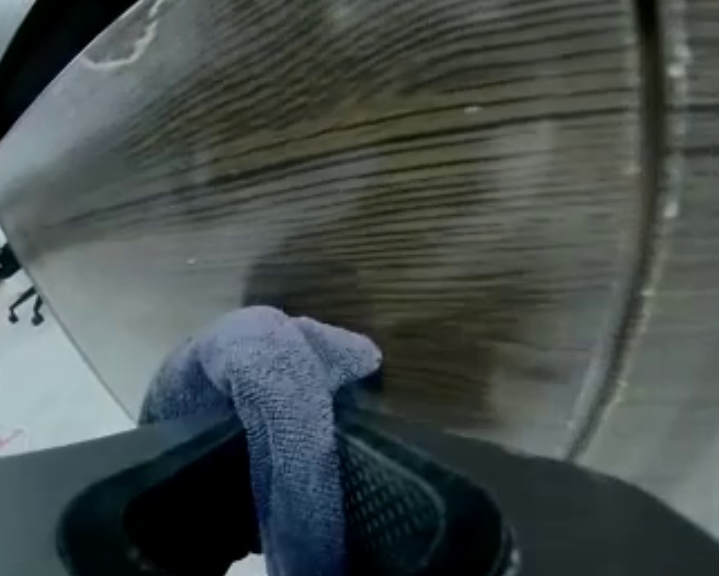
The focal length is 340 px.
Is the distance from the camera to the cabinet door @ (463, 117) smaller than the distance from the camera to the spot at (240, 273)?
Yes.
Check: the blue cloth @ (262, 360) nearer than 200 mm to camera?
Yes.
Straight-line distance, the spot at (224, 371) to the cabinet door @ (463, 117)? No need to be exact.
90 mm.
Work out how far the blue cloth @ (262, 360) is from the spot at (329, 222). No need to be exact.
43 mm.
